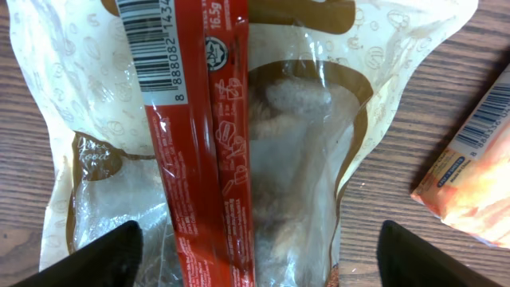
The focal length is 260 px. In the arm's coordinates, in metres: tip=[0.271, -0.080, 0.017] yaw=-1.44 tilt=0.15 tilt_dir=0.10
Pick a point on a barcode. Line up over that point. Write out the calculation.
Barcode: at (147, 17)
Going straight down, the gripper lands at: (253, 235)
Offset right in the picture ~ -0.023 m
Offset up in the picture ~ 0.070 m
Picture right, in the arm's axes = (cos(yaw), sin(yaw)) = (cos(-1.44), sin(-1.44)) = (0.130, -0.991)
Picture up, in the arm's axes = (-sin(yaw), cos(yaw)) = (0.991, 0.130)
Move = offset right * picture right + offset up * picture up = -0.023 * (0.130, -0.991) + 0.070 * (0.991, 0.130) = (0.066, 0.032) m
Goal = tip + move = (0.271, -0.080) + (0.066, 0.032) = (0.337, -0.048) m
Length of the move = sqrt(0.066**2 + 0.032**2) = 0.073 m
Already lined up (within 0.02 m)? 0.073 >= 0.02, so no
